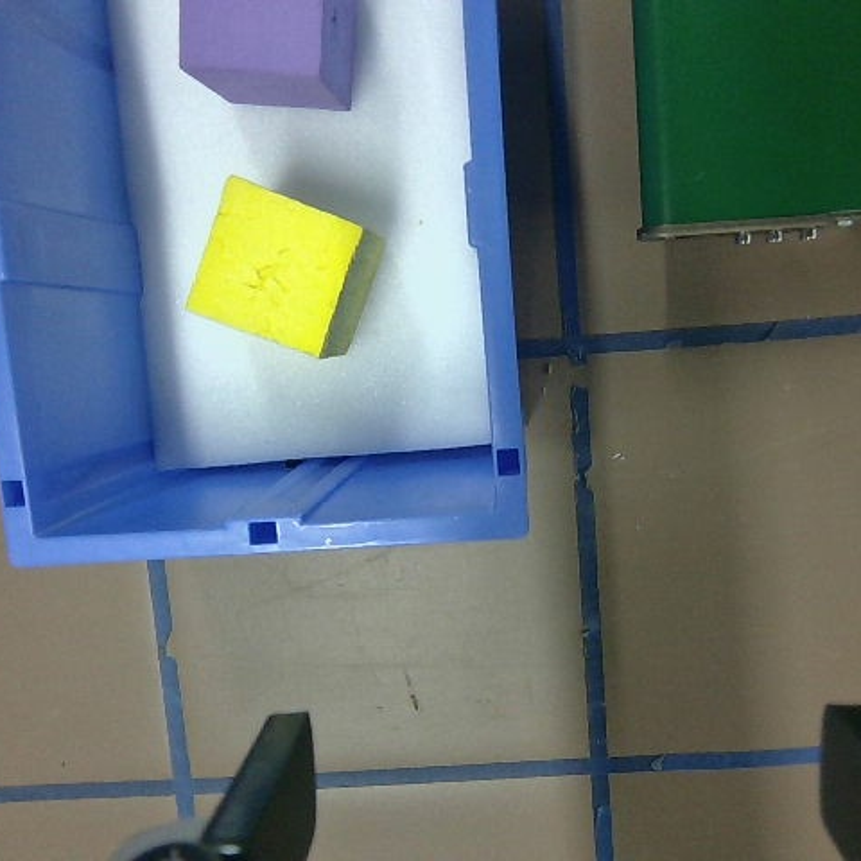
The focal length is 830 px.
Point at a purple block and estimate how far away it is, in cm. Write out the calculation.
Pixel: (262, 52)
Edge pixels: (182, 54), (352, 54)
Size in the image = 352 - 182 = 170 px
True size ~ 7.2 cm
Distance = focal length * true size / size in the image = 830 * 7.2 / 170 = 35.2 cm
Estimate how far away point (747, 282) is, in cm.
42.7
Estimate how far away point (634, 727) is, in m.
0.463
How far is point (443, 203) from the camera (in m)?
0.393
